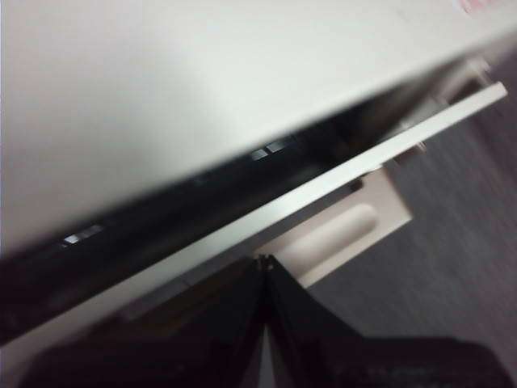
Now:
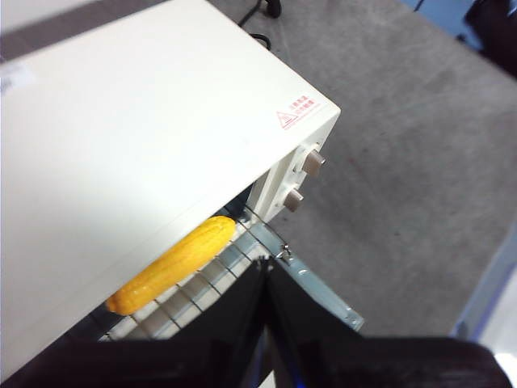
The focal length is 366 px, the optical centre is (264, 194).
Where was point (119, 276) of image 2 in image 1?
[137, 165]
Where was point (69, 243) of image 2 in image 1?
[60, 85]
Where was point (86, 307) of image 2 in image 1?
[63, 208]
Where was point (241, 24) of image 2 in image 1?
out of view
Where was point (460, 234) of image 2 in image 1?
out of view
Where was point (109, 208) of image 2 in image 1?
[143, 42]
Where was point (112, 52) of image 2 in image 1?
out of view
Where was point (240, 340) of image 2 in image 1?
on the gripper
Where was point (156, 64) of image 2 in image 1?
out of view
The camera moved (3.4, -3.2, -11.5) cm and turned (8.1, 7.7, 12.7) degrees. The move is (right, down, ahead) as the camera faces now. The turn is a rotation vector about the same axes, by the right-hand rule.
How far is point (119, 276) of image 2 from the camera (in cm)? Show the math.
Match in image 1: (137, 165)
Lens distortion: small
With the camera's turn undone = (137, 165) rotated by (-8.1, -7.7, -12.7) degrees = (81, 252)
Disparity in x = 81 - 119 = -38 px
Pixels from centre = 81 - 264 = -183 px
Depth = (focal length * move right - pixels from centre * move ahead) / disparity = (366 * 3.4 - (-183) * (-11.5)) / (-38) = (1244.4 - 2104.5) / (-38) = -860.1 / (-38) = 22.6 cm
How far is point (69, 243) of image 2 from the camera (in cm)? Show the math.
Match in image 1: (60, 85)
Lens distortion: small
With the camera's turn undone = (60, 85) rotated by (-8.1, -7.7, -12.7) degrees = (-19, 187)
Disparity in x = -19 - 69 = -88 px
Pixels from centre = -19 - 264 = -283 px
Depth = (focal length * move right - pixels from centre * move ahead) / disparity = (366 * 3.4 - (-283) * (-11.5)) / (-88) = (1244.4 - 3254.5) / (-88) = -2010.1 / (-88) = 22.8 cm
